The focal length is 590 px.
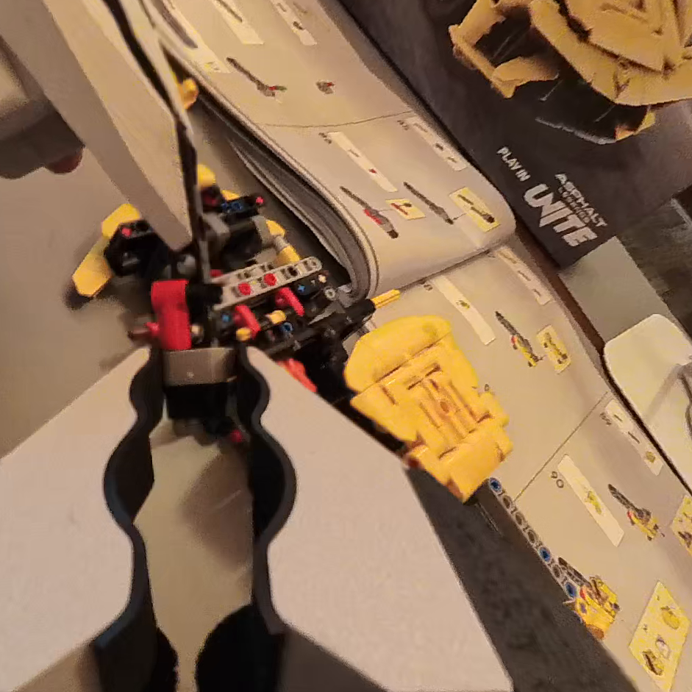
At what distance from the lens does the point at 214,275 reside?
254mm

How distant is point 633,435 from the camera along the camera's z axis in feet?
1.457

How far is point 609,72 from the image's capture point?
1.514ft

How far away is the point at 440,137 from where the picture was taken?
0.511 meters

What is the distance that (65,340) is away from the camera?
20.3 cm

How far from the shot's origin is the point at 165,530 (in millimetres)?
191

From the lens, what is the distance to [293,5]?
463 millimetres

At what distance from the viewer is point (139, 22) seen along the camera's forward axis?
0.149 meters
